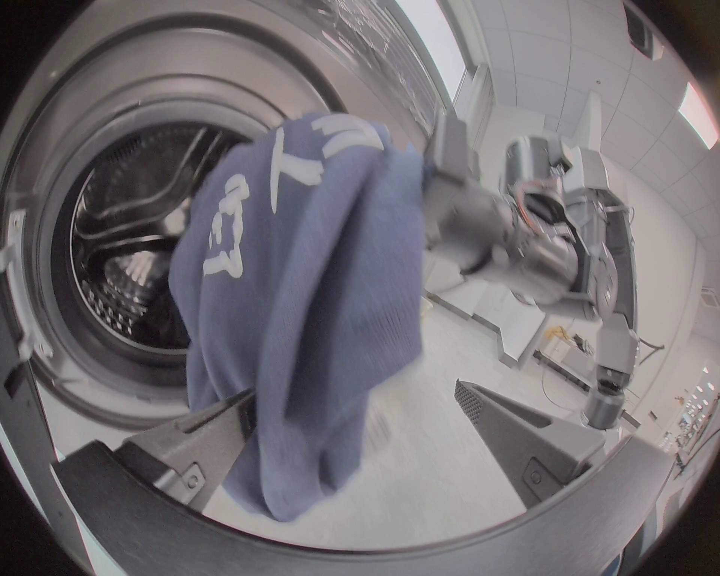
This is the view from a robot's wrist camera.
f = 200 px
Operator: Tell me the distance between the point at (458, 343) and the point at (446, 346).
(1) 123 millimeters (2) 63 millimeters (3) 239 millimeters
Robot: 3
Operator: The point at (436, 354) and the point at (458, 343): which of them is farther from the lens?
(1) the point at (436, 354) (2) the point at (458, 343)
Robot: 2
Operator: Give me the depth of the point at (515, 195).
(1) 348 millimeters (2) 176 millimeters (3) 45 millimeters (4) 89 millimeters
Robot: 4
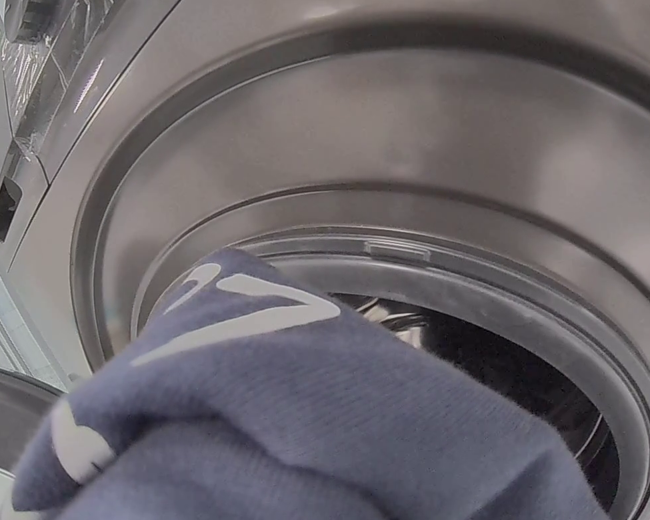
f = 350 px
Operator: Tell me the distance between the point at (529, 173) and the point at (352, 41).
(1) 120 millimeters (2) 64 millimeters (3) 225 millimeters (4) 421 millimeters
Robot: 2
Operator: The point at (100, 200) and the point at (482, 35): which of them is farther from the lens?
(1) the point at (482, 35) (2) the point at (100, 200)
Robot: 2
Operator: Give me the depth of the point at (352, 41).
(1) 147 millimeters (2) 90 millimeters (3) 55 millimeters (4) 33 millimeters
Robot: 2
